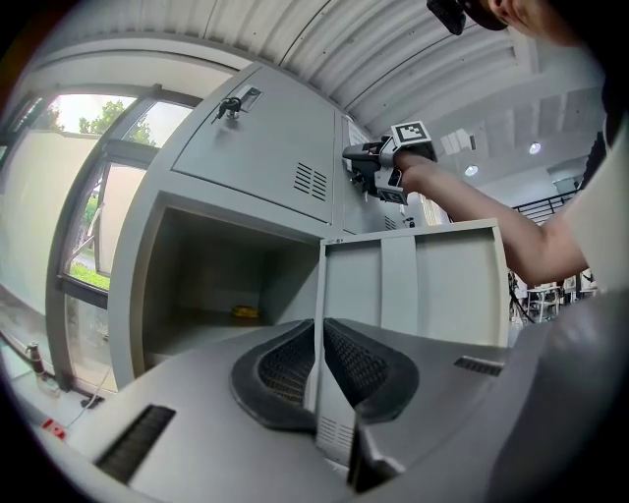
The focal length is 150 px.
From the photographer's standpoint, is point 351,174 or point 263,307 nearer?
point 351,174

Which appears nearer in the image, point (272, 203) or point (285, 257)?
point (272, 203)

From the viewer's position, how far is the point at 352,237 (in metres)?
0.221

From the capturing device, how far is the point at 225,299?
454mm

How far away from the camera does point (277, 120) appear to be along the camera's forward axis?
23.8cm

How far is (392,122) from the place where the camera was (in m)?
1.167

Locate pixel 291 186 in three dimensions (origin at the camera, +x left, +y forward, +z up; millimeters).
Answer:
(42, 231, 104)

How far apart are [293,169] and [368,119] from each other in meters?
1.636

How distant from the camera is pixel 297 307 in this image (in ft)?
1.077

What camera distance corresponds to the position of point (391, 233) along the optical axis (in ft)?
0.626

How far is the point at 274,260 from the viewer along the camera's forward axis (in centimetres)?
47.1

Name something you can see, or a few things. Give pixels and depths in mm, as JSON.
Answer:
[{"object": "open door", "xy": [412, 286], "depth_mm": 160}]

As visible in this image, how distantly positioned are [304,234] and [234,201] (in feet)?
0.372

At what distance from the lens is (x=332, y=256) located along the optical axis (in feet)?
0.810

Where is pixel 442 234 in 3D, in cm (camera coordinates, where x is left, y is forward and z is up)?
(-16.3, 15.8, 1.9)

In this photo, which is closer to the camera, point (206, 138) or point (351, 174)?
point (206, 138)

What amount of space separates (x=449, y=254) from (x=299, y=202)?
9.02 inches

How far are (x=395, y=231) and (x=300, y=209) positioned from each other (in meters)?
0.147
